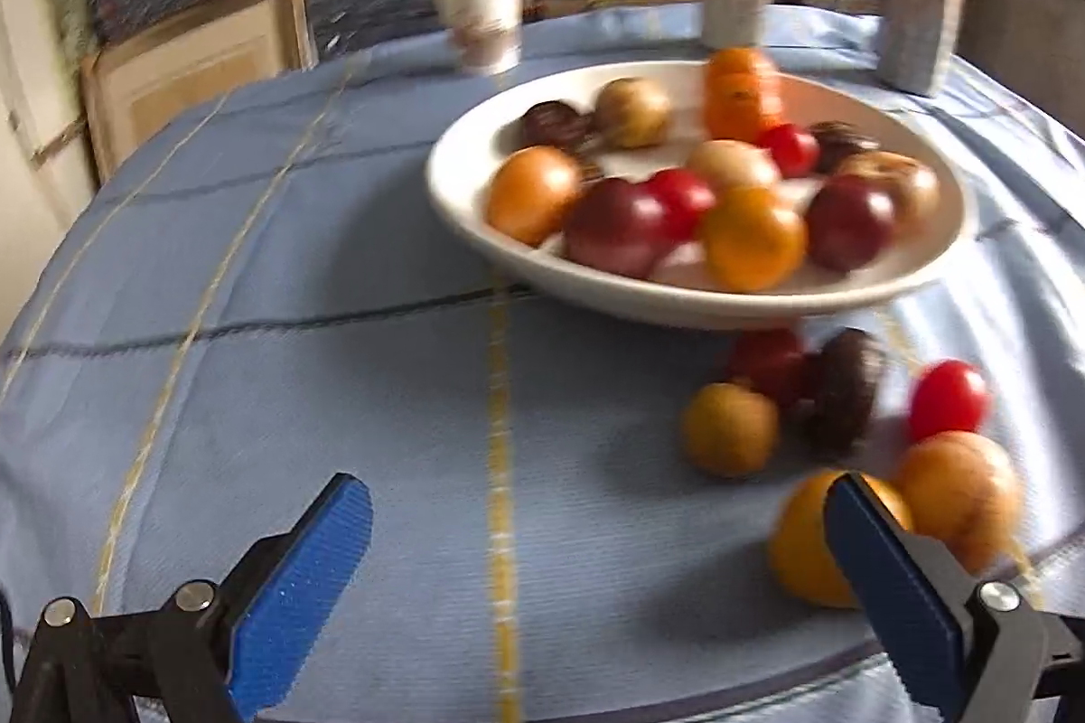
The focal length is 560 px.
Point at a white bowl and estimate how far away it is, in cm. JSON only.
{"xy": [682, 295], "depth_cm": 15.8}
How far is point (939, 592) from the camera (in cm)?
6.6
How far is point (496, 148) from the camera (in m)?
0.286
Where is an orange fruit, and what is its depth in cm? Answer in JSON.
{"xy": [752, 233], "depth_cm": 18.4}
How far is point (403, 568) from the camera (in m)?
0.145
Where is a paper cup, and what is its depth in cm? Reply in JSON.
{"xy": [481, 9], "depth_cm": 39.6}
